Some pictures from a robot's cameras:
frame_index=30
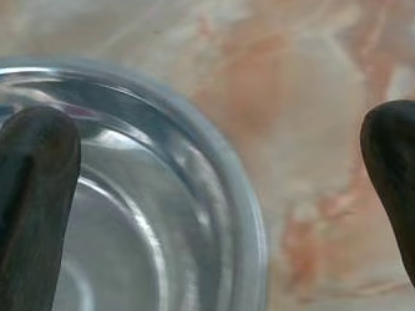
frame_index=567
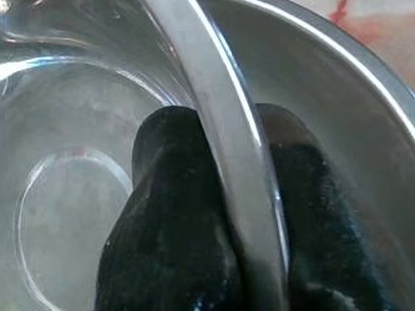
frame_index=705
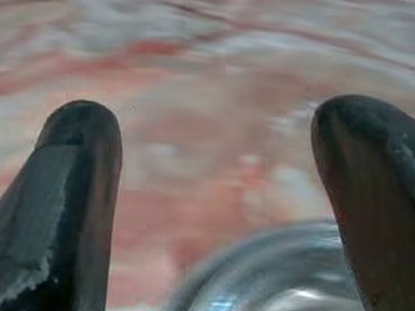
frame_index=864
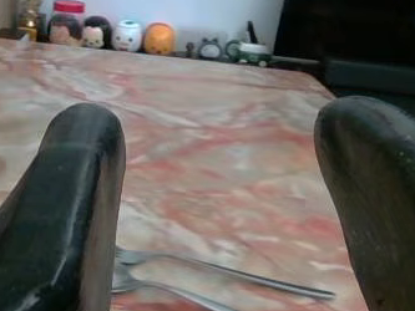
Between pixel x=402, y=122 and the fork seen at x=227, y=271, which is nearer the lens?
Pixel x=402, y=122.
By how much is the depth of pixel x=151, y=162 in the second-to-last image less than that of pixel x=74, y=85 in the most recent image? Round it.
43 cm.
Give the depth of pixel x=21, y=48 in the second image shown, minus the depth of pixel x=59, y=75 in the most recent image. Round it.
-68 cm.
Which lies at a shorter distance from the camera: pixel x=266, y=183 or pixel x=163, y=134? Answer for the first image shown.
Pixel x=163, y=134.
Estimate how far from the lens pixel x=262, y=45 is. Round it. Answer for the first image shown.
About 26 cm.
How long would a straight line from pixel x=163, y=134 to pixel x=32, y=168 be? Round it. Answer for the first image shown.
About 10 cm.
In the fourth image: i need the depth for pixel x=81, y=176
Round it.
About 7 cm.
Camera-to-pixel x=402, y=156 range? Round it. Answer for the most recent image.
About 8 cm.
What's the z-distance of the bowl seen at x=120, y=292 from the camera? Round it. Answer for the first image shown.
About 17 cm.
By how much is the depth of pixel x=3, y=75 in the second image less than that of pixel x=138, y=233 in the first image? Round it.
5 cm.
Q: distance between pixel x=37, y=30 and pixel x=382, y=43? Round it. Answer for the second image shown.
About 11 cm.
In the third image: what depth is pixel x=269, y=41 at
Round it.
About 54 cm.
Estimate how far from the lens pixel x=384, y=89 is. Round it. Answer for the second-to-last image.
About 46 cm.
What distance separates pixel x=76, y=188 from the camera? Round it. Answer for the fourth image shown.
About 7 cm.
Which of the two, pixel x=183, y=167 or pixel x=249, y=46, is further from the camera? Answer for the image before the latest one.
Pixel x=249, y=46.
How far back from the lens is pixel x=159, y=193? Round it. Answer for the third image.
About 32 cm.
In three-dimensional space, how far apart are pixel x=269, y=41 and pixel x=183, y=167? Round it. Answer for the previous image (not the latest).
About 25 cm.
